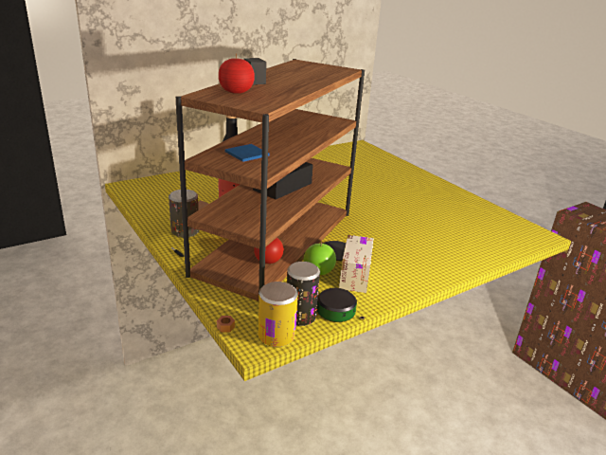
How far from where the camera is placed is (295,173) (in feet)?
4.264

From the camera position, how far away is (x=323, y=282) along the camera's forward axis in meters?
1.240

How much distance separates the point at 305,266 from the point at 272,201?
25.2 centimetres

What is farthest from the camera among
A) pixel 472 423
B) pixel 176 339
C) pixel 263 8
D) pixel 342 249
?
pixel 176 339

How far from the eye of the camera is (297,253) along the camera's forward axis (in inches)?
51.90

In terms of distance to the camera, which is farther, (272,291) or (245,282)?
(245,282)

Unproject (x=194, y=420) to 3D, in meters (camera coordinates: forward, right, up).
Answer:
(1.799, -0.370, -0.657)

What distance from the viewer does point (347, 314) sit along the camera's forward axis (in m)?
1.104

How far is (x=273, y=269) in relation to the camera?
124.7cm

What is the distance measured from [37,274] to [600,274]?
238.0 centimetres

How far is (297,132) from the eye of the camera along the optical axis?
130.9 cm

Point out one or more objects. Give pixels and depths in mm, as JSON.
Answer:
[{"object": "block", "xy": [258, 69], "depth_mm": 1142}, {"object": "can", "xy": [177, 211], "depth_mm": 1348}, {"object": "tile", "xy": [245, 153], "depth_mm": 1143}]

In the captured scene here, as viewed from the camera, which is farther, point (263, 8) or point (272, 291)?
point (263, 8)

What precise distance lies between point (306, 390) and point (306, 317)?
96.5 centimetres

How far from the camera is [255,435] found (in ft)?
5.769

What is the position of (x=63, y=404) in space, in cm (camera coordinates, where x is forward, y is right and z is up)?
(182.8, -82.8, -61.2)

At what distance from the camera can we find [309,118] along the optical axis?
1421 mm

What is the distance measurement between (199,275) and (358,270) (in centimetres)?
36.4
